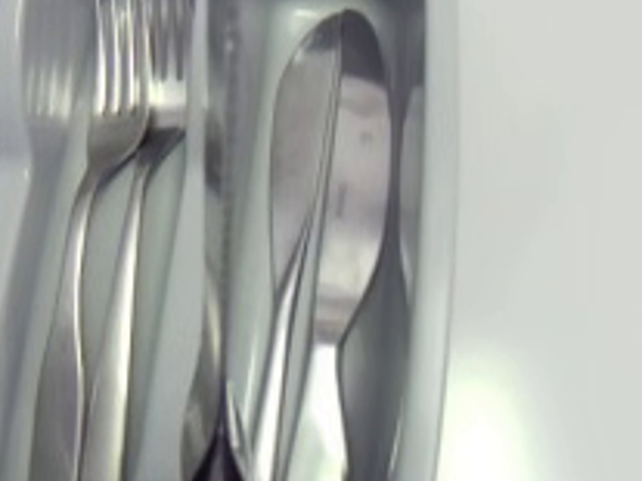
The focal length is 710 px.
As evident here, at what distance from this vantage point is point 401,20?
0.234m

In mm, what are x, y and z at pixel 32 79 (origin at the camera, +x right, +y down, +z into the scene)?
(-89, -53, 207)

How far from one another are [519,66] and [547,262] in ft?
0.244

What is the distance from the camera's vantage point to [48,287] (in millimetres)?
213

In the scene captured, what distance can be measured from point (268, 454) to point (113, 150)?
11.2 cm

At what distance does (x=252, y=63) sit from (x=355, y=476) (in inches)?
5.56

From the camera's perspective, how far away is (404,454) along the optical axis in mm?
154

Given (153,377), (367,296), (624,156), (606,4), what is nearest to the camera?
(153,377)

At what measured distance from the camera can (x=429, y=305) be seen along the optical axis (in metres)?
0.163

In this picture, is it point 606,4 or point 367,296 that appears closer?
point 367,296

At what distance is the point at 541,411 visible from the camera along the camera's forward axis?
8.10 inches

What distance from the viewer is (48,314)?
21.0 cm

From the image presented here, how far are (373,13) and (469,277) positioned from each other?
0.101m

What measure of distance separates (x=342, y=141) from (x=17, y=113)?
0.343ft

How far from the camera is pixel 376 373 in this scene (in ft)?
0.659

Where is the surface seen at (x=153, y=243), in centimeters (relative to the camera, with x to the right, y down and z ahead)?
(-5.3, 0.1, 22.1)

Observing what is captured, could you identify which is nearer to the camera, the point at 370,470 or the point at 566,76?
the point at 370,470

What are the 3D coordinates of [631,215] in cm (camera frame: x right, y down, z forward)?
(10.7, -1.1, 22.7)

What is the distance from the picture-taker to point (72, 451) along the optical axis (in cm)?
19.8

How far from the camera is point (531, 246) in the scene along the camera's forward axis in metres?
0.224

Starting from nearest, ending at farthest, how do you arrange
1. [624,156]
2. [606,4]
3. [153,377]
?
[153,377] → [624,156] → [606,4]

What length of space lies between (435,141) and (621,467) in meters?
0.117
